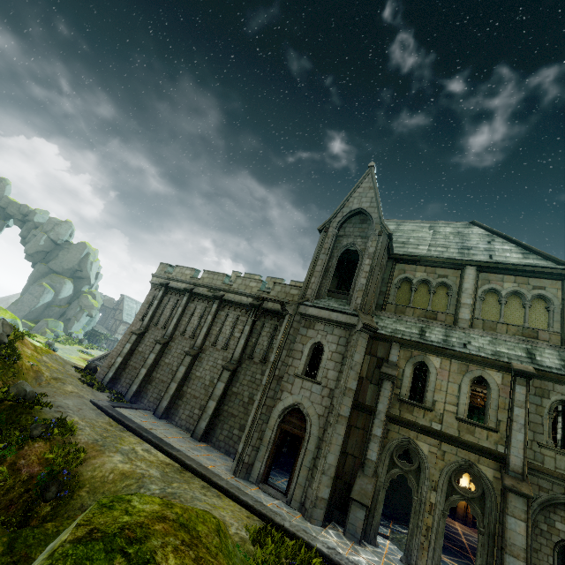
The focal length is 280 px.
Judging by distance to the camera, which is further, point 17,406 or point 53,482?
point 17,406

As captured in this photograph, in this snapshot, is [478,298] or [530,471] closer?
[530,471]

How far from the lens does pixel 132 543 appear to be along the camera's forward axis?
84.1 inches

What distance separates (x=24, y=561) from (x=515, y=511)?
13.7 meters

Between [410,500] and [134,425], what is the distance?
575 inches

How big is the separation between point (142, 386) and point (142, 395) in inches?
25.7

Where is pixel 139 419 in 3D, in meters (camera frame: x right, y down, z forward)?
(-8.12, 7.82, 16.09)

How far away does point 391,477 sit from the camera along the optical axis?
472 inches

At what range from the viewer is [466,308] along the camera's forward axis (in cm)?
1470

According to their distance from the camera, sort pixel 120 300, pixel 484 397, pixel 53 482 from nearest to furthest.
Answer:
pixel 53 482 < pixel 484 397 < pixel 120 300

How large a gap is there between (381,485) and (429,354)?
19.9ft

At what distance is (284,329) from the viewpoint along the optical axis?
50.5 ft

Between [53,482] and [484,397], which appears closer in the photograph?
[53,482]

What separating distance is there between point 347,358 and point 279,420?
14.7 ft

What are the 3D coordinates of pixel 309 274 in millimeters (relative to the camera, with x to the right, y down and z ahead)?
(1594, -444, 16719)

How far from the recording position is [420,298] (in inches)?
1220

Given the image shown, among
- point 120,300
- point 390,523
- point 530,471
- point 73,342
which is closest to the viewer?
point 530,471

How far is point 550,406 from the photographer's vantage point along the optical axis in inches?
433

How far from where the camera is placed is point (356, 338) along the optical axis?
13.8 meters

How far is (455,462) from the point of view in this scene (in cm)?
1123

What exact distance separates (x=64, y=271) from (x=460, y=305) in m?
67.7

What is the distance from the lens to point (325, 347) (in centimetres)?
1454

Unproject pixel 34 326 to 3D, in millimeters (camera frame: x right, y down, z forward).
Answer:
(-43472, 7672, 49594)
